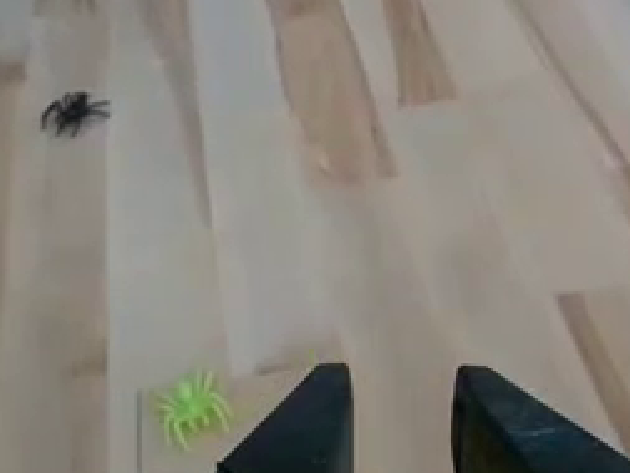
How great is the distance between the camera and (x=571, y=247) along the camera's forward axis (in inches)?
13.23

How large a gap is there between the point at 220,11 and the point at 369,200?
0.578ft

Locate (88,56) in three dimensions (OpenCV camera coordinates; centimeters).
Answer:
(-12.3, -9.8, 45.1)

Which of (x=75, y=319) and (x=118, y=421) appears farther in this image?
(x=75, y=319)

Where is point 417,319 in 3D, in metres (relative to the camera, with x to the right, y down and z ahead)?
(0.040, 0.033, 0.316)

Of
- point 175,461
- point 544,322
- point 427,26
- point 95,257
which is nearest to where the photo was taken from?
point 175,461

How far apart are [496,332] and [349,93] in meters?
0.16

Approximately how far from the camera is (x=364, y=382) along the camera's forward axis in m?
0.30

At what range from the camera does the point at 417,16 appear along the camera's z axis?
1.498ft

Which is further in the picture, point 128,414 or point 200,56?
point 200,56

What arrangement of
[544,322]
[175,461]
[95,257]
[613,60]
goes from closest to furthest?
[175,461] < [544,322] < [95,257] < [613,60]

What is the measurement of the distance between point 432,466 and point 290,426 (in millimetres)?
203

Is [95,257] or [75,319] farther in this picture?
[95,257]

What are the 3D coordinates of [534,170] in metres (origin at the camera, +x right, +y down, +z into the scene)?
(0.100, -0.030, 0.369)

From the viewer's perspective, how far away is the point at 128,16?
476 mm

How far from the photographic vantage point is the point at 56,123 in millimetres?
412

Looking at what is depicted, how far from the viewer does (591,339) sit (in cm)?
30.4

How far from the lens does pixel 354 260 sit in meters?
0.34

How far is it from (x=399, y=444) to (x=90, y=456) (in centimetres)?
10.9

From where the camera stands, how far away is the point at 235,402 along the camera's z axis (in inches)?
11.68

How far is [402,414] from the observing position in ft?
0.94

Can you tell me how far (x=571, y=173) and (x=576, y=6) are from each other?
0.14 m

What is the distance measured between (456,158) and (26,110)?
219 mm
